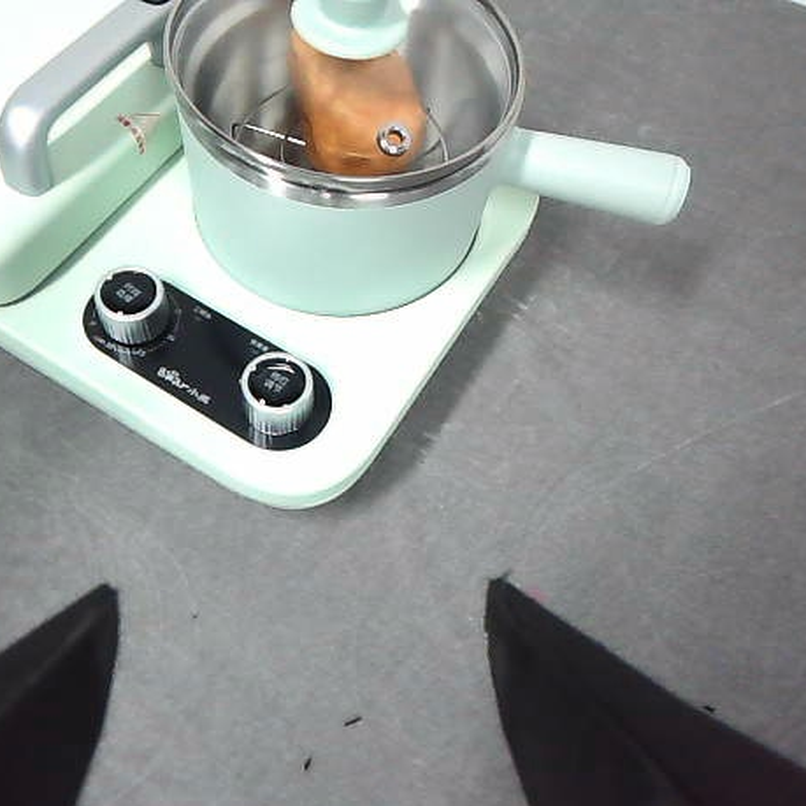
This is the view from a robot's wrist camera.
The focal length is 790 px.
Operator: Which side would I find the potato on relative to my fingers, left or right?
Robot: Right
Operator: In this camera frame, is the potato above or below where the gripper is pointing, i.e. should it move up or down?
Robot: Up
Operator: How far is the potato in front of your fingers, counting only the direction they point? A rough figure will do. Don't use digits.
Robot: Twenty-seven centimetres
